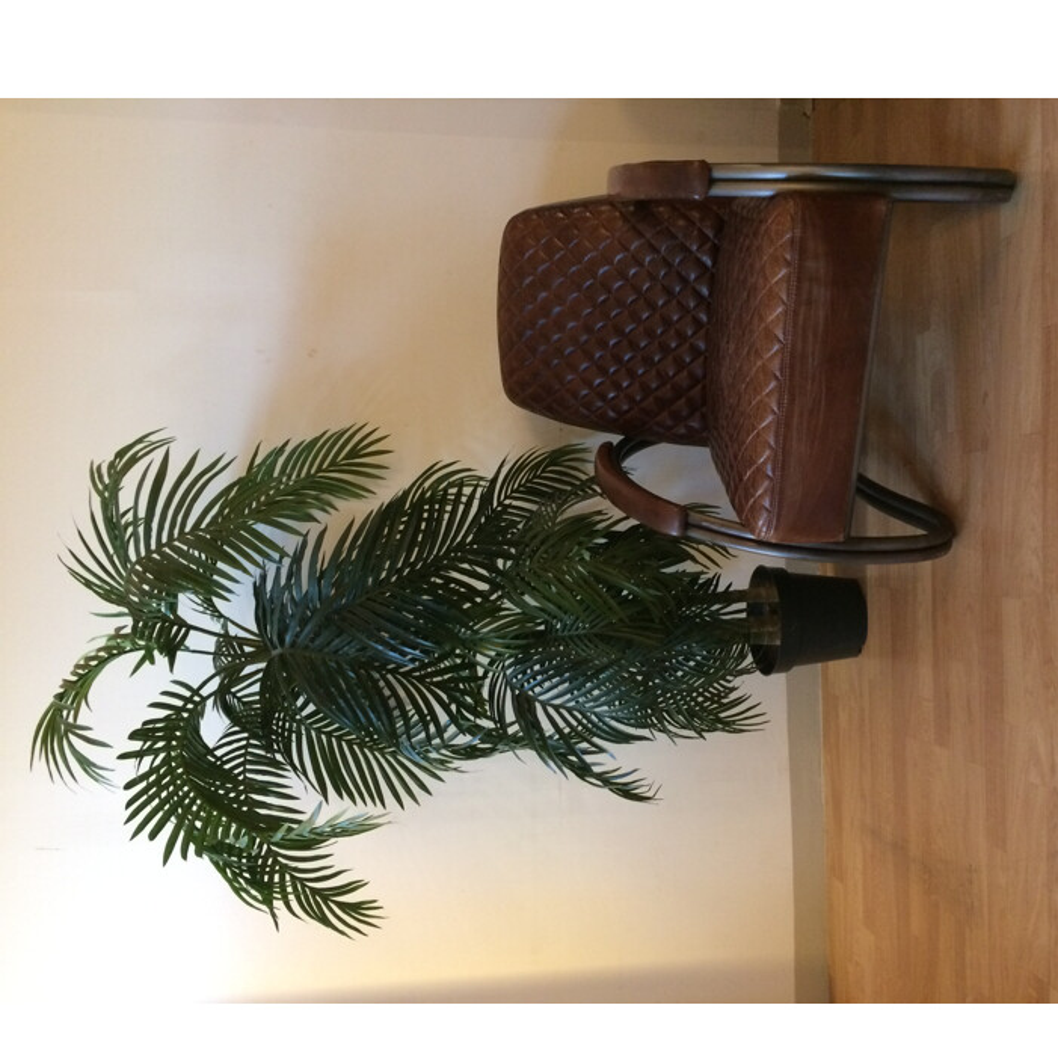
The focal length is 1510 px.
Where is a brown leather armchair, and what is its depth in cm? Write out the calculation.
Position in the image: (725, 338)
Edge pixels: (521, 212), (951, 524)
Size in the image = sqrt((951 - 521)**2 + (524 - 212)**2) = 531 px
Physical size ~ 84.5 cm
Distance = focal length * physical size / size in the image = 1510 * 84.5 / 531 = 240.3 cm
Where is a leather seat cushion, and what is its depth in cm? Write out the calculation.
Position in the image: (794, 359)
Edge pixels: (779, 541), (806, 193)
Size in the image = sqrt((806 - 779)**2 + (541 - 193)**2) = 349 px
Physical size ~ 51.5 cm
Distance = focal length * physical size / size in the image = 1510 * 51.5 / 349 = 222.8 cm
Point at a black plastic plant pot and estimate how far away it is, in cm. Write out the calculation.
Position in the image: (803, 619)
Edge pixels: (749, 619), (867, 619)
Size in the image = 867 - 749 = 118 px
Physical size ~ 21.8 cm
Distance = focal length * physical size / size in the image = 1510 * 21.8 / 118 = 279.0 cm
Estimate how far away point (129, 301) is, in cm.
289.2
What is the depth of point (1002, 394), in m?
2.437
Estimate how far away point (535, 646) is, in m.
2.566
